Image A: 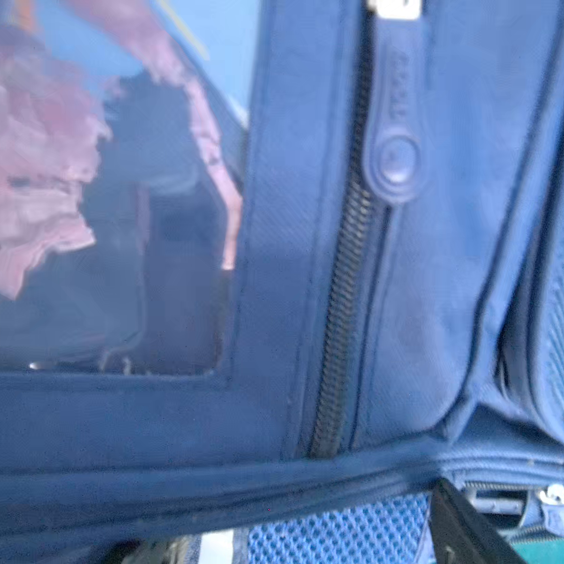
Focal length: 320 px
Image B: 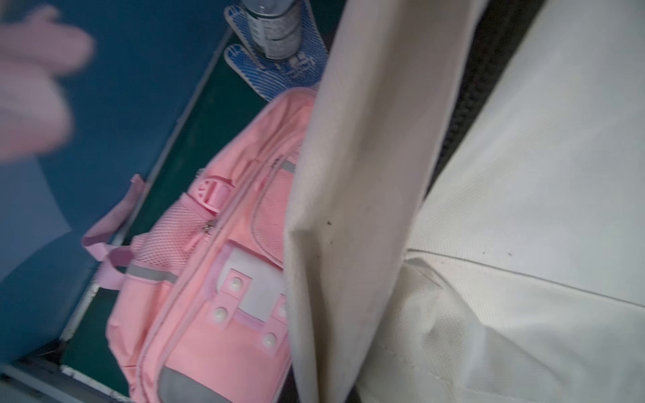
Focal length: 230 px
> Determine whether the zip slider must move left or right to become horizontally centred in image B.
right
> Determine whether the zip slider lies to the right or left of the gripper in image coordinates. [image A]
right
